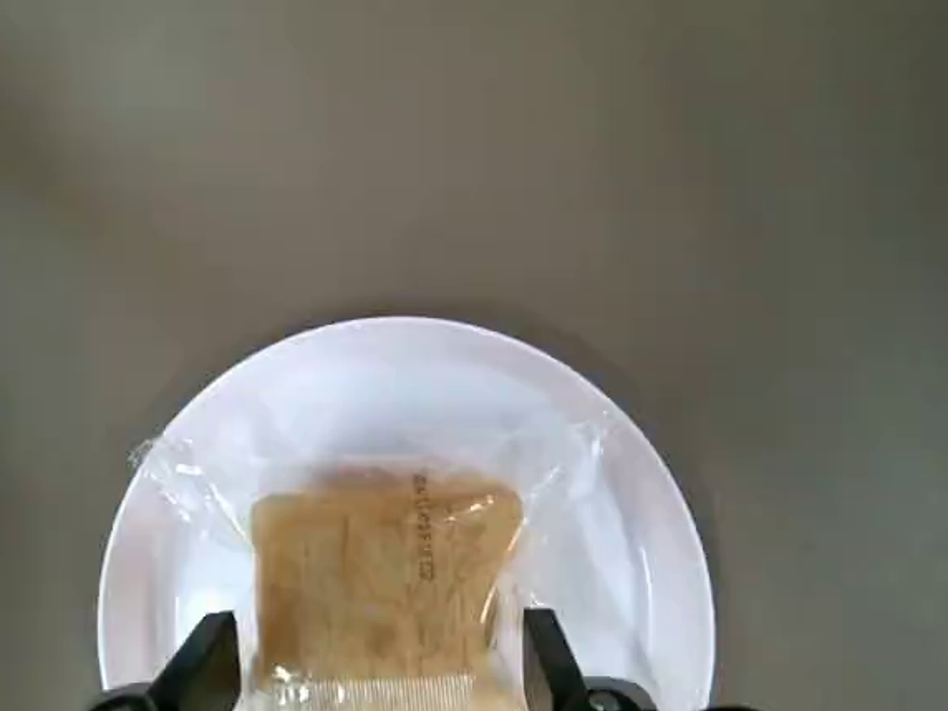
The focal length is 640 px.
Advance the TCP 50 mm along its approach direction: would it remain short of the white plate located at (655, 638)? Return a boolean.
False
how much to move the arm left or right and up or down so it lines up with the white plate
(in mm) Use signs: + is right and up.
+78, -19
